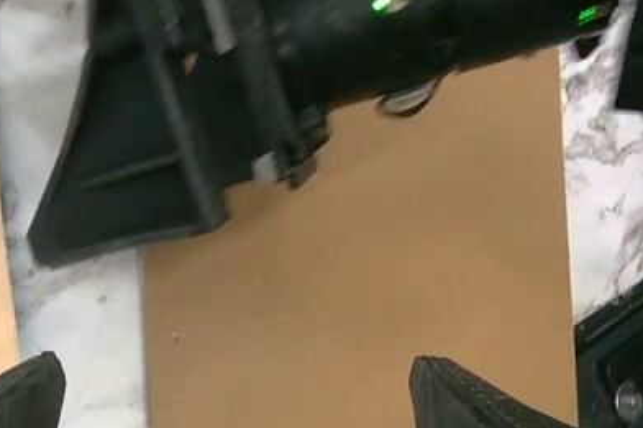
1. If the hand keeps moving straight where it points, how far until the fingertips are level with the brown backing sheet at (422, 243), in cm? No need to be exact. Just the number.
19
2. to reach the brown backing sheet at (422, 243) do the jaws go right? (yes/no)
Yes.
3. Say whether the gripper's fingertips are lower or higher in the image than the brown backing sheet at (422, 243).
Lower.
